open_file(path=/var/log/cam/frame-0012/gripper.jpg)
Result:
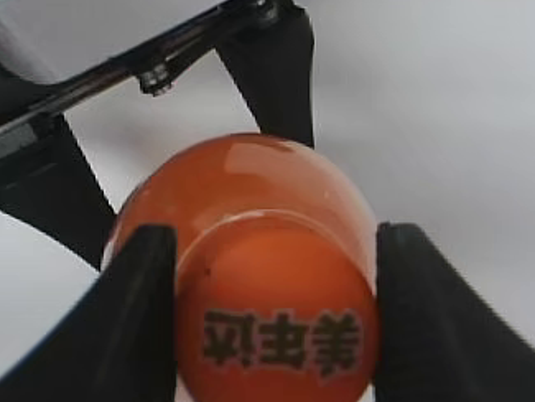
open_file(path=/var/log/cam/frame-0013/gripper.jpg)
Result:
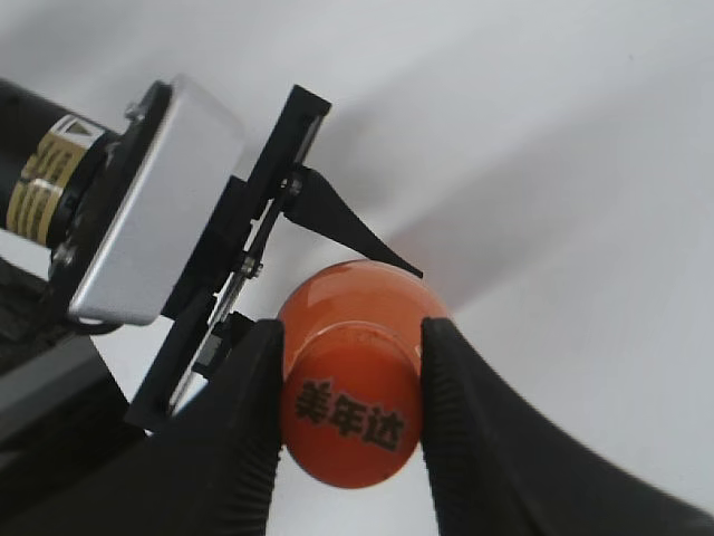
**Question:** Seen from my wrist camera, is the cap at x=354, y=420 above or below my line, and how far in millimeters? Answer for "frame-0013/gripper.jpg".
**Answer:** 4 down

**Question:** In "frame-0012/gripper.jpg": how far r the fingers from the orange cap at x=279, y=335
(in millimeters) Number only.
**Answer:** 12

